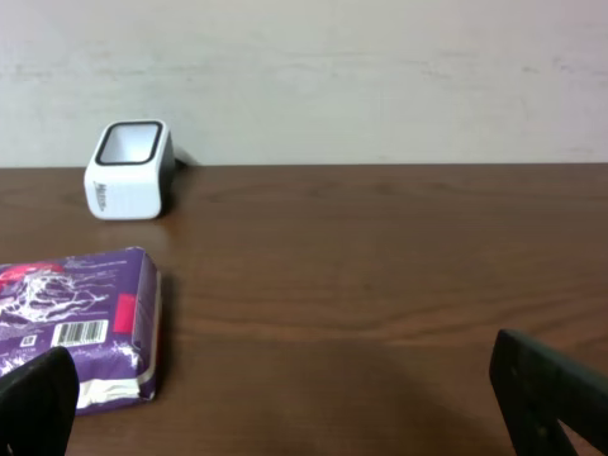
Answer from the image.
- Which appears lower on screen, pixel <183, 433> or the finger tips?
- pixel <183, 433>
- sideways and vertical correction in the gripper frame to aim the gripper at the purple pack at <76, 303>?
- left by 0.136 meters / down by 0.093 meters
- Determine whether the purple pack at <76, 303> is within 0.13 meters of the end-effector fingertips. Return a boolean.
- false
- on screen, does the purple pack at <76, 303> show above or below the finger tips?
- above
